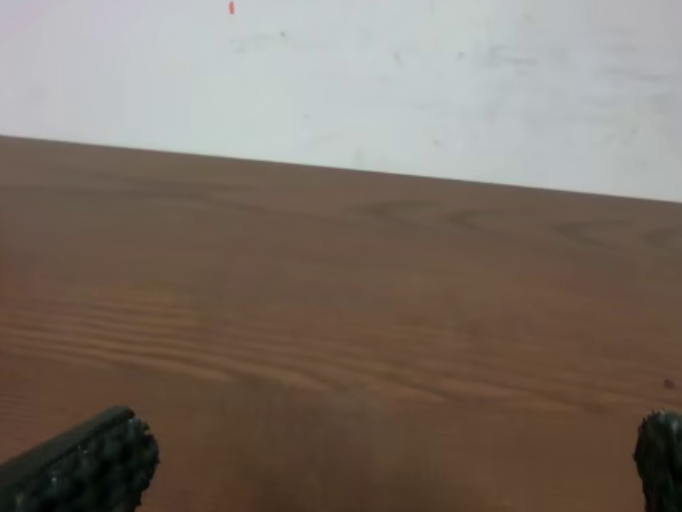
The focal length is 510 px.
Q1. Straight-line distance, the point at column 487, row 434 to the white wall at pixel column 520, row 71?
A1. 39.8 cm.

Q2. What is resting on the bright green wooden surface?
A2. The wooden surface is brown, not green, and nothing is resting on it apart from a small dark speck.

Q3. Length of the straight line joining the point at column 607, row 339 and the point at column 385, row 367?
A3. 17.2 cm.

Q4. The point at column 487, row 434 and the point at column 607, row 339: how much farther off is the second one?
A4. 7.0 cm.

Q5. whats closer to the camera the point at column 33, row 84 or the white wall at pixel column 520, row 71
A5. The white wall at pixel column 520, row 71.

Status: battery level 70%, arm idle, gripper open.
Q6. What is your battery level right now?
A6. 70%

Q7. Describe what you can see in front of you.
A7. A brown wood-grain surface fills most of the view, with a white, slightly smudged area beyond its edge that has a small red mark on it. Two black, textured gripper fingers show at the bottom left and bottom right, with nothing held between them.

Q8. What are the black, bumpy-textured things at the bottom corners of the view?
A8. Your gripper's fingertips

